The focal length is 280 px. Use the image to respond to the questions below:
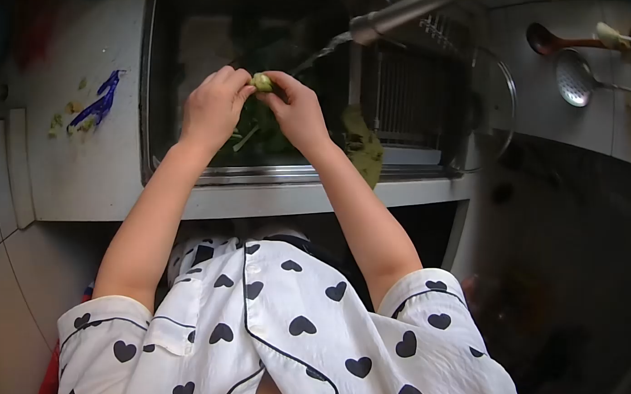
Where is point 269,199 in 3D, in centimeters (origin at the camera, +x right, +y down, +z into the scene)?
(-8.5, 0.5, 50.7)

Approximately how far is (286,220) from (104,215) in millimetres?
464

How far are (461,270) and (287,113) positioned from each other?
2.516 feet

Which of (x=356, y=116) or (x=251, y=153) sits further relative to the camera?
(x=251, y=153)

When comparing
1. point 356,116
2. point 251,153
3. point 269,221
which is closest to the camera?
point 356,116

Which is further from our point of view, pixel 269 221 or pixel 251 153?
pixel 269 221

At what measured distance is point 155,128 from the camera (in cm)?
53.7

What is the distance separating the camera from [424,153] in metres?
0.65

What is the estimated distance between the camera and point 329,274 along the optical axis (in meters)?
0.31

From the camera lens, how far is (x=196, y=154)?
304mm

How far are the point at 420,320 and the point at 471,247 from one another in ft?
2.25

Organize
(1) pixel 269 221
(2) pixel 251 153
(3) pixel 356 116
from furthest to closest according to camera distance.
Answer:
(1) pixel 269 221
(2) pixel 251 153
(3) pixel 356 116

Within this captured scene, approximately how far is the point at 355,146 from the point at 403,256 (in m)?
0.27

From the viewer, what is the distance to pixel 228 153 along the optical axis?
2.075ft

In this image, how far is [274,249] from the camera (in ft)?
1.13

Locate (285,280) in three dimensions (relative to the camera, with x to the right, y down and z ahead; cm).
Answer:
(-2.9, 8.8, 28.1)

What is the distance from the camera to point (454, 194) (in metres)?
0.69

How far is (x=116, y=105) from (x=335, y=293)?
437 mm

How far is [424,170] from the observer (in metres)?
0.64

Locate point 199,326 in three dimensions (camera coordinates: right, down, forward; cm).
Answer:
(-10.8, 12.8, 23.3)

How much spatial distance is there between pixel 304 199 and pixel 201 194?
0.19m

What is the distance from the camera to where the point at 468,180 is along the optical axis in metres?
0.69
